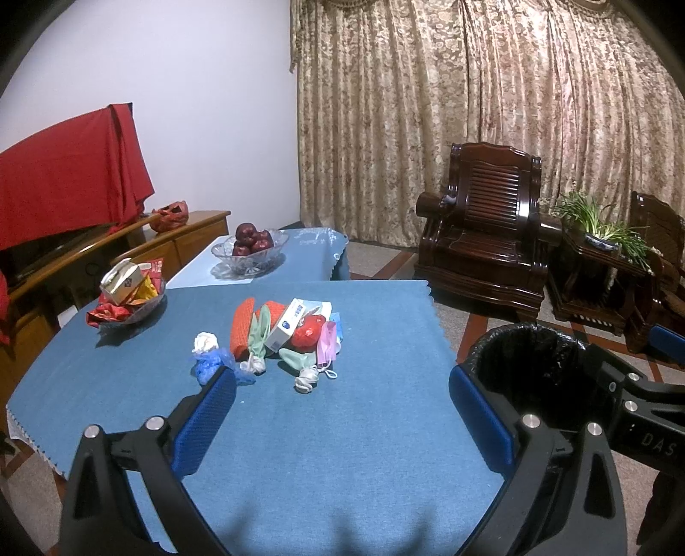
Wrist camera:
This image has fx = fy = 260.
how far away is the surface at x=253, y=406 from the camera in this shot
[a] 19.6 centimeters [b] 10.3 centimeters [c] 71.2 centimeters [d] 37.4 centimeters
[d] 37.4 centimeters
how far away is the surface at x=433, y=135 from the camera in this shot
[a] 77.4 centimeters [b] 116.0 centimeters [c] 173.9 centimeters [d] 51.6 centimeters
[c] 173.9 centimeters
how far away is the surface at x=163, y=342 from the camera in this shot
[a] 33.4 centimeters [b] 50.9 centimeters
[b] 50.9 centimeters
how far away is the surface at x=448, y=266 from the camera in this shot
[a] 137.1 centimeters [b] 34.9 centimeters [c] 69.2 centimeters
[a] 137.1 centimeters
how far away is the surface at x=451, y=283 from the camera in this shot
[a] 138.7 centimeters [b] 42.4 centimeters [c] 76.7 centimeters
[a] 138.7 centimeters
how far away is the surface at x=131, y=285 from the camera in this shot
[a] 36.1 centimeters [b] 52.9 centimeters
[b] 52.9 centimeters
